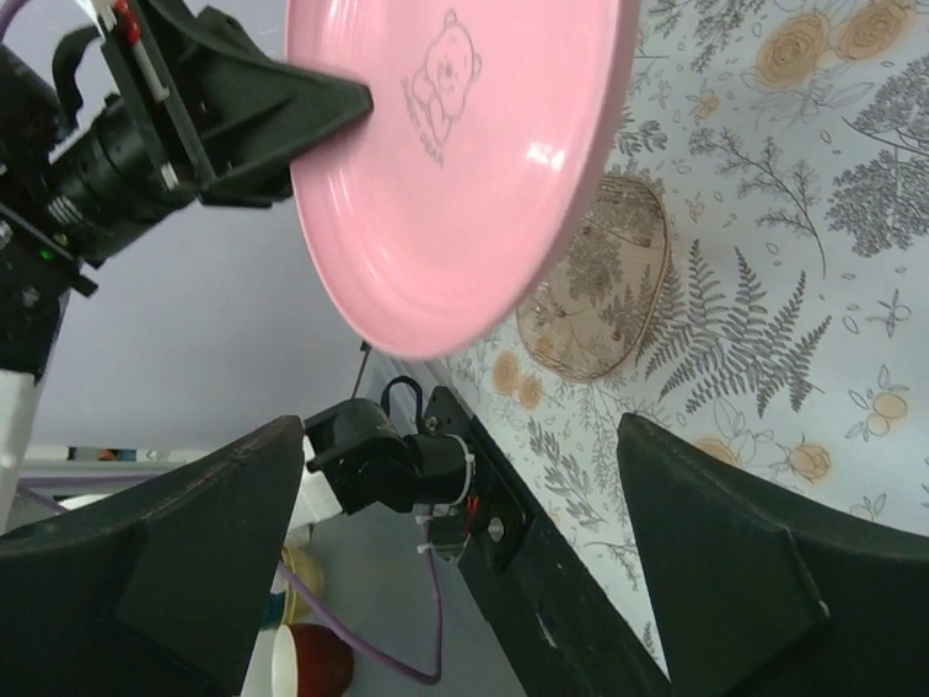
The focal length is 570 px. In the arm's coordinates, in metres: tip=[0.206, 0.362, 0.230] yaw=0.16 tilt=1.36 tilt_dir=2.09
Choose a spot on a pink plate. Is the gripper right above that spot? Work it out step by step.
Pink plate: at (440, 206)
Spot straight below the gripper: (867, 467)
Error right in the picture ≈ -0.037 m
Error up in the picture ≈ 0.089 m
Picture right, in the arm's axes = (cos(yaw), sin(yaw)) = (cos(0.16), sin(0.16)) = (0.987, 0.159)
Picture up, in the arm's axes = (-sin(yaw), cos(yaw)) = (-0.159, 0.987)
Move = error right × picture right + error up × picture up = -0.037 × (0.987, 0.159) + 0.089 × (-0.159, 0.987) = (-0.051, 0.082) m
Target = tip + move = (0.206, 0.362) + (-0.051, 0.082) = (0.155, 0.444) m
Length of the move = √((-0.051)² + 0.082²) = 0.097 m
Lined up (within 0.02 m)? 0.097 ≥ 0.02, so no
